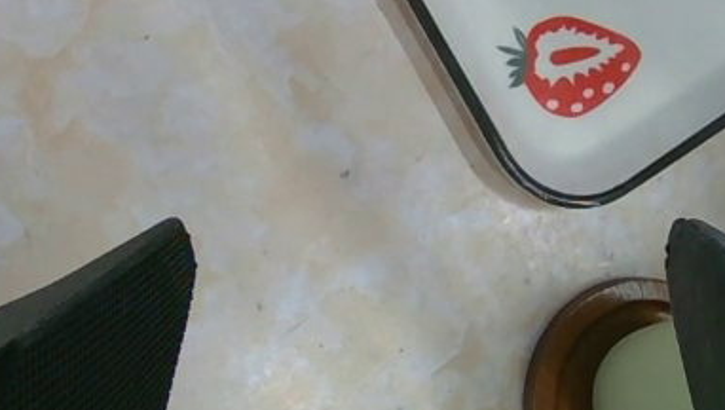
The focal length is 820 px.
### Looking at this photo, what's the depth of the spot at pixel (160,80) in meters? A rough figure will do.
0.33

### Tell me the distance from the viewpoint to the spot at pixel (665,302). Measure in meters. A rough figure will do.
0.37

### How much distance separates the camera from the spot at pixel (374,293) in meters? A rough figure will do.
0.35

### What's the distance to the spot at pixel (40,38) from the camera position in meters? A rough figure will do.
0.32

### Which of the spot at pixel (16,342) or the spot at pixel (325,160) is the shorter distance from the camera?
spot at pixel (16,342)

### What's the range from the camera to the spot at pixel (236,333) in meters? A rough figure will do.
0.34

